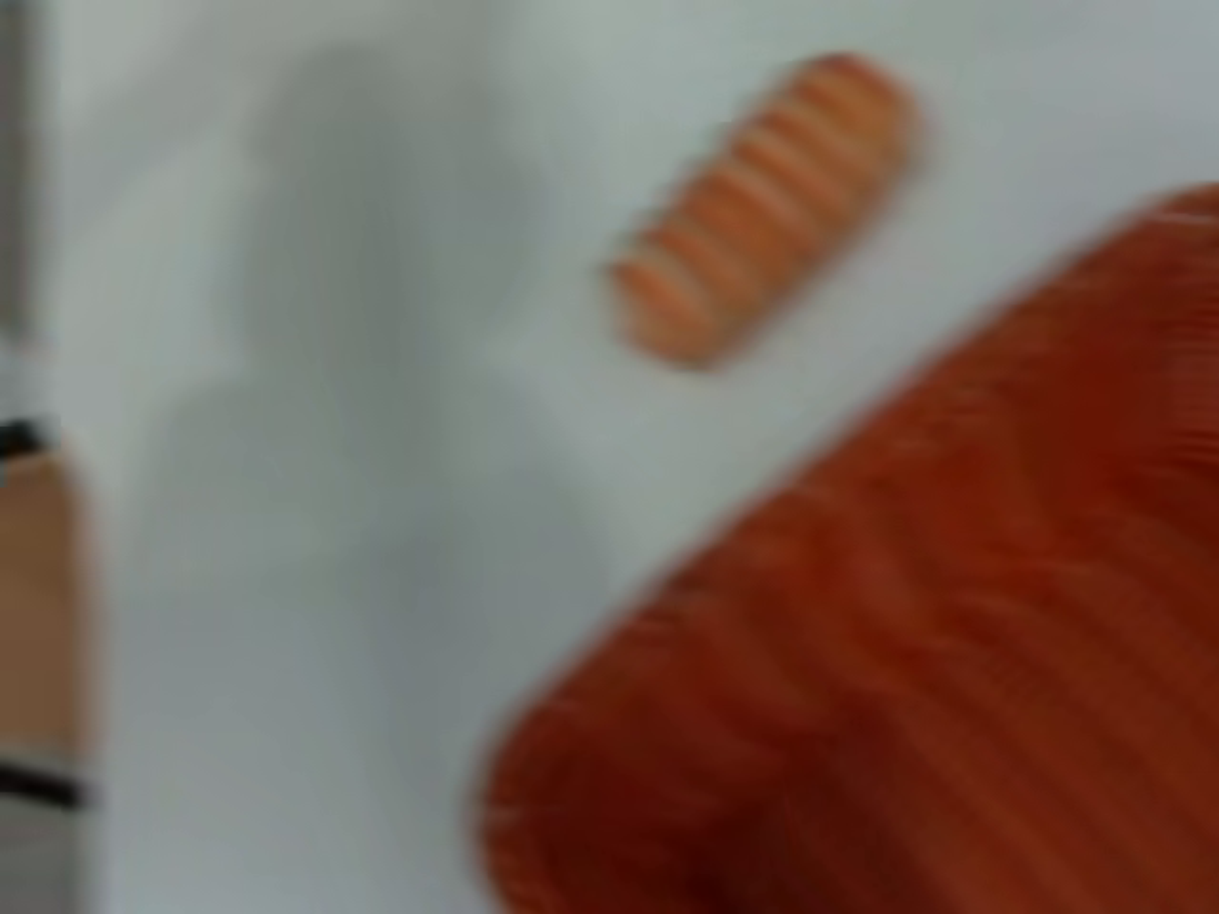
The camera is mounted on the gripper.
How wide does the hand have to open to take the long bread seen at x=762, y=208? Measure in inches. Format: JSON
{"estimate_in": 2.3}

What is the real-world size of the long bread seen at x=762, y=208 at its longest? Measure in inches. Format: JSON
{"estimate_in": 5.6}

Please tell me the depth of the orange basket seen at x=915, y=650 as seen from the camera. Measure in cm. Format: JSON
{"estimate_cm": 36.8}

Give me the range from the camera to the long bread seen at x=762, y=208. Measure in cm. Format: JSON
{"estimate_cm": 42.0}

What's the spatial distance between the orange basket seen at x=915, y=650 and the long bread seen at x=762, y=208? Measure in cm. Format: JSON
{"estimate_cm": 16.6}

